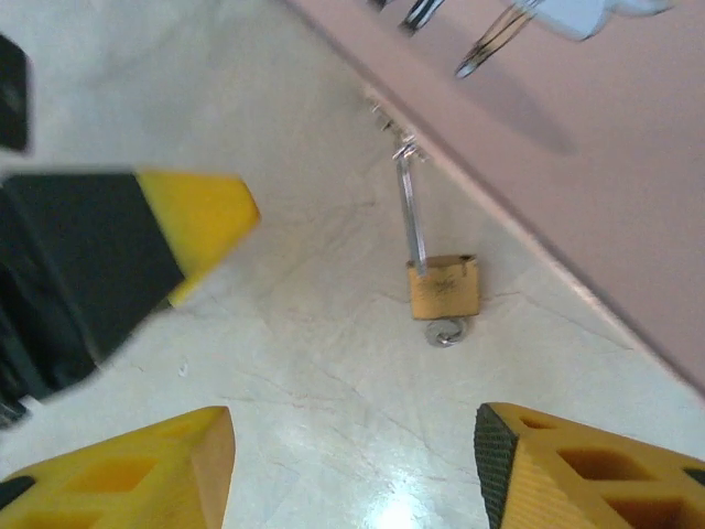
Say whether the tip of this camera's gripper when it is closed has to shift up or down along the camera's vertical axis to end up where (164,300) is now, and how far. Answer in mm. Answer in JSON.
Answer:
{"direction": "up", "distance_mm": 25}

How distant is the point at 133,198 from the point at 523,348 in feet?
0.53

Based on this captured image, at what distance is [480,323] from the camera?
0.19 m

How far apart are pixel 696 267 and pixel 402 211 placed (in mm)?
134

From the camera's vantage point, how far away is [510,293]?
19.0cm

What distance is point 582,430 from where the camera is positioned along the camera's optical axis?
7.6cm

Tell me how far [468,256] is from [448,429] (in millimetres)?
80

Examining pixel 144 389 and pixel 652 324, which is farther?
pixel 144 389

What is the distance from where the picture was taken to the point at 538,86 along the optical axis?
0.358ft

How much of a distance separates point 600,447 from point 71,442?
0.36m

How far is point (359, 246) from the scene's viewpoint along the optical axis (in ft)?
0.73

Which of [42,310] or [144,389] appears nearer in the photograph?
[42,310]

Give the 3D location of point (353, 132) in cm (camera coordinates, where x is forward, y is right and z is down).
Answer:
(23.0, 0.3, -7.1)

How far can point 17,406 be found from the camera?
129mm

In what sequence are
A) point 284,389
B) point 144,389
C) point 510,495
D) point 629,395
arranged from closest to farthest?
point 510,495 < point 629,395 < point 284,389 < point 144,389

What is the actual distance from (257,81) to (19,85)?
126 millimetres

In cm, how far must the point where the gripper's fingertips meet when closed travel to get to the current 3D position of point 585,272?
6.5

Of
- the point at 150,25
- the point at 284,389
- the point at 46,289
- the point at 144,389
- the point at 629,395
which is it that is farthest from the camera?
the point at 150,25

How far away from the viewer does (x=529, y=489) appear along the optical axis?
68 mm

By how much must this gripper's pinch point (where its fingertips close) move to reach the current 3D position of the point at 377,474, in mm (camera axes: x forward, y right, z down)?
(117, 13, 67)

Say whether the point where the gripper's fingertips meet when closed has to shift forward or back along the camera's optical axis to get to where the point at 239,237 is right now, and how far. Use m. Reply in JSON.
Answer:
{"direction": "forward", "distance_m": 0.050}

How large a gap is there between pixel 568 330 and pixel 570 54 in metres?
0.11

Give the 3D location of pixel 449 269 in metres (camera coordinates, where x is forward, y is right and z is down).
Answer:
(0.183, 0.043, 0.001)

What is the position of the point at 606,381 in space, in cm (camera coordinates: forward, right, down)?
(17.1, 10.3, 4.6)

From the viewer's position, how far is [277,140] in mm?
252

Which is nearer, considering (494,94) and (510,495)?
(510,495)

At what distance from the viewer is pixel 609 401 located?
0.17m
